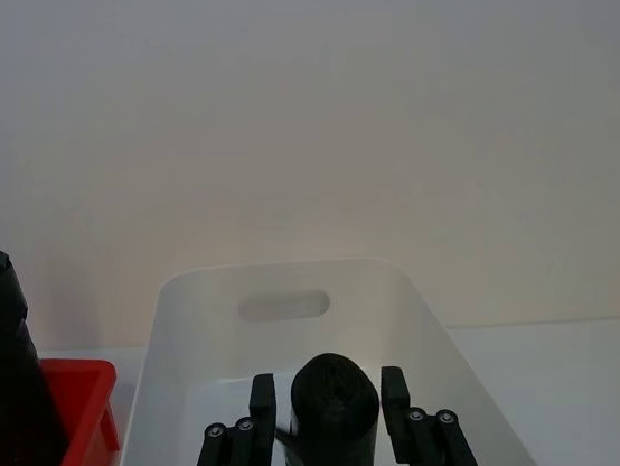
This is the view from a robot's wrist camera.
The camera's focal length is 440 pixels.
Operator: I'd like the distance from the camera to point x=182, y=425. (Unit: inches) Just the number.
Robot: 14
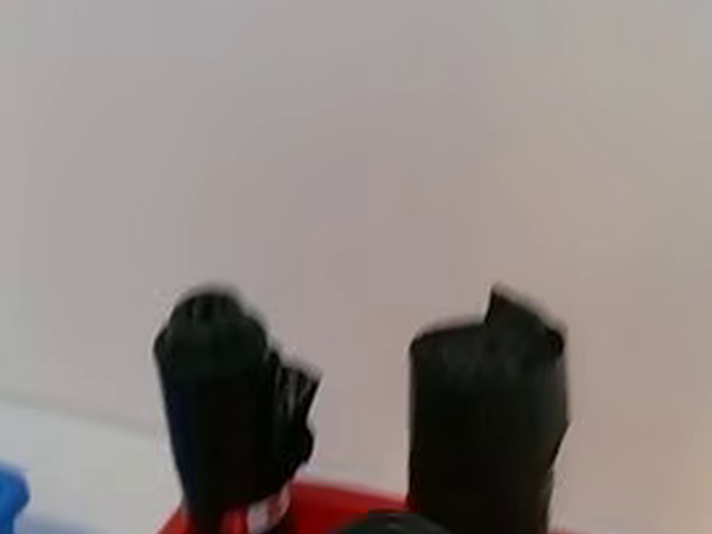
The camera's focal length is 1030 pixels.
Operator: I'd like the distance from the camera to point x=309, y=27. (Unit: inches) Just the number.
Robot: 16
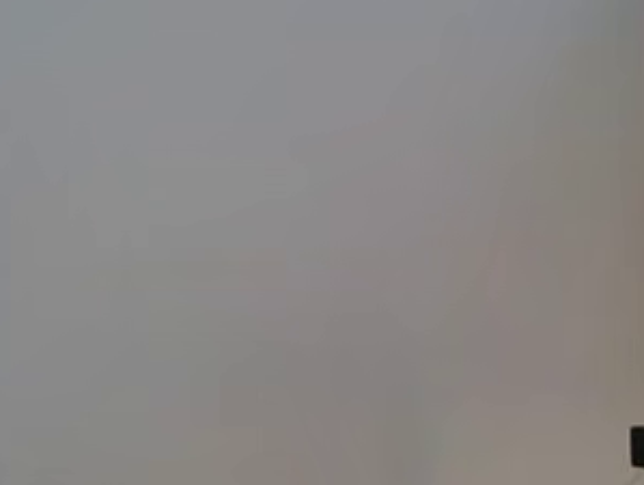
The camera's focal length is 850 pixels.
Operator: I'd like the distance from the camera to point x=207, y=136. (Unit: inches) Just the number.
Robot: 17
